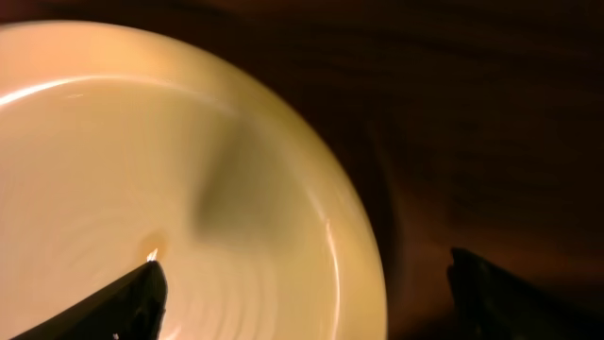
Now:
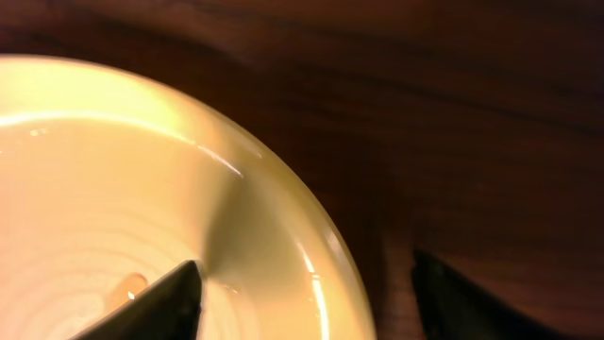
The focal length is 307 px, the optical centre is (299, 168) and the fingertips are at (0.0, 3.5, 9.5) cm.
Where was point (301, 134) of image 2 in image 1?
[307, 88]
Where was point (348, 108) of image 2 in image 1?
[350, 62]
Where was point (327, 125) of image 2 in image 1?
[330, 79]
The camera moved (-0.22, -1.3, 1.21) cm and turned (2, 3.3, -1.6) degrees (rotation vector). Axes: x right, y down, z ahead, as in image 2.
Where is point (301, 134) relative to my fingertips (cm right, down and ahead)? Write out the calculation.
Same point in image 1: (307, 88)
Lens distortion: small
Corrected for the turn = (307, 88) rotated by (-2, -3.3, 1.6) degrees = (291, 99)
Shift in y = 99 - 134 = -35 px
Pixels from centre = 99 - 168 = -69 px
Depth = (focal length * move down - pixels from centre * move ahead) / shift = (307 * (-1.3) - (-69) * 1.21) / (-35) = (-399.1 - (-83.49)) / (-35) = -315.61 / (-35) = 9.0 cm
Right of the camera = (x - centre x) * depth / focal length = (301 - 299) * 9.0 / 307 = 0.1 cm
Down from the camera = (y - centre y) * depth / focal length = (134 - 168) * 9.0 / 307 = -1.0 cm
From the fingertips = (right, down, depth) - fingertips = (0.1, -1.0, 9.0) - (0.0, 3.5, 9.5) = (0.1, -4.5, -0.5) cm
If I closed now, would that point be between the fingertips? no
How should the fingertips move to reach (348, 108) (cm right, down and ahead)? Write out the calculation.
Same point in image 1: (350, 62)
Lens distortion: small
Corrected for the turn = (350, 62) rotated by (-2, -3.3, 1.6) degrees = (334, 76)
Shift in y = 76 - 108 = -32 px
Pixels from centre = 76 - 168 = -92 px
Depth = (focal length * move down - pixels from centre * move ahead) / shift = (307 * (-1.3) - (-92) * 1.21) / (-32) = (-399.1 - (-111.32)) / (-32) = -287.78 / (-32) = 9.0 cm
Right of the camera = (x - centre x) * depth / focal length = (348 - 299) * 9.0 / 307 = 1.4 cm
Down from the camera = (y - centre y) * depth / focal length = (108 - 168) * 9.0 / 307 = -1.8 cm
From the fingertips = (right, down, depth) - fingertips = (1.4, -1.8, 9.0) - (0.0, 3.5, 9.5) = (1.4, -5.3, -0.5) cm
If I closed now, would that point be between the fingertips? no
